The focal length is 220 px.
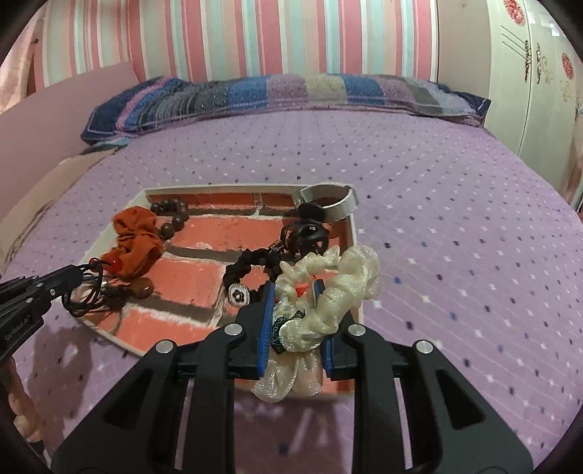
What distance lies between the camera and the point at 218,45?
106.7cm

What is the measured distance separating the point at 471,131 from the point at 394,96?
40.0cm

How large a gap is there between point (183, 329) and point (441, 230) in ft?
1.072

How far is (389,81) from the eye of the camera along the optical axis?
80.0 centimetres

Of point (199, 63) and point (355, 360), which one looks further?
point (199, 63)

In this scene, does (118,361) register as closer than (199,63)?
Yes

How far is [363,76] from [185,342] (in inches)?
46.73

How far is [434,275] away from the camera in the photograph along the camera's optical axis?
0.204m

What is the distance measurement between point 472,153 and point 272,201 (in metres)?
0.621

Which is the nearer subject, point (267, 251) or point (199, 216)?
point (267, 251)

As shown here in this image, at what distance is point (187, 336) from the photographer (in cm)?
17.0

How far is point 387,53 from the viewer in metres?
1.043

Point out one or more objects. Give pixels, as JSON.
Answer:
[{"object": "brown bead bracelet", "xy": [175, 215]}, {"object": "cream scrunchie", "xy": [339, 288]}, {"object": "silver bangle", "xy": [330, 201]}]

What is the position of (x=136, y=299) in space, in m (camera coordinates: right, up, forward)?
(-0.170, -0.074, 0.197)

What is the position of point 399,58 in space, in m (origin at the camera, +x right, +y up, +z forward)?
(0.736, 1.171, 1.051)

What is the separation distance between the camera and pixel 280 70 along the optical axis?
3.954 ft

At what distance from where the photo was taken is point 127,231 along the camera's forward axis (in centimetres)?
23.0

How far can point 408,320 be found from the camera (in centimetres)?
17.2
